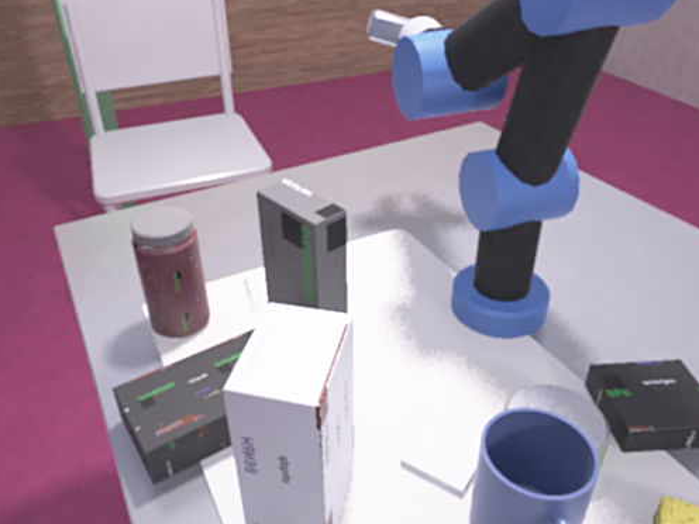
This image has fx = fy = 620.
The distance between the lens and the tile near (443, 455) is 54 cm.
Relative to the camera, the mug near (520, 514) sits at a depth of 43 cm.
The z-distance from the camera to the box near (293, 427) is 39 cm.
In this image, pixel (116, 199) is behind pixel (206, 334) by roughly 76 cm.
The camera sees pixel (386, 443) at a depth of 56 cm.
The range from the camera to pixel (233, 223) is 88 cm.
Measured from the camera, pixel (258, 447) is 41 cm away.
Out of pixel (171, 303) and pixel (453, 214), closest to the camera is pixel (171, 303).
